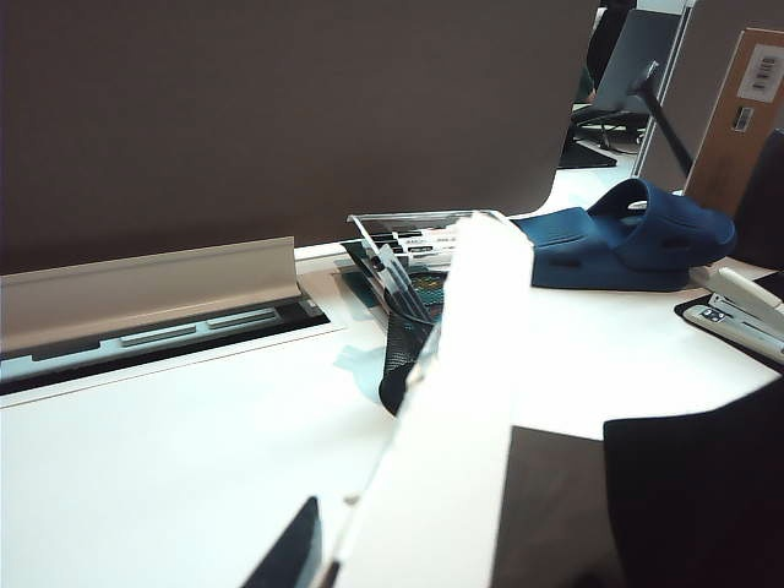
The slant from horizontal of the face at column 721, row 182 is 89°.
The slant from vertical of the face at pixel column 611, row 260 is 11°.
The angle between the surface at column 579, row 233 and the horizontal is 26°.
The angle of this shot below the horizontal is 30°.
